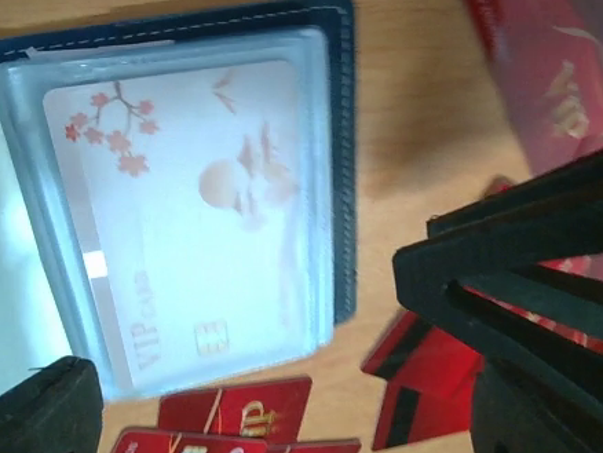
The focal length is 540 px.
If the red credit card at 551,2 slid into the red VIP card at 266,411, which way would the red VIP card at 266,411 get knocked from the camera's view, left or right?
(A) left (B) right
A
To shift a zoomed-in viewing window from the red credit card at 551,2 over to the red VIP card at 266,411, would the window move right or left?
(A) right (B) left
B
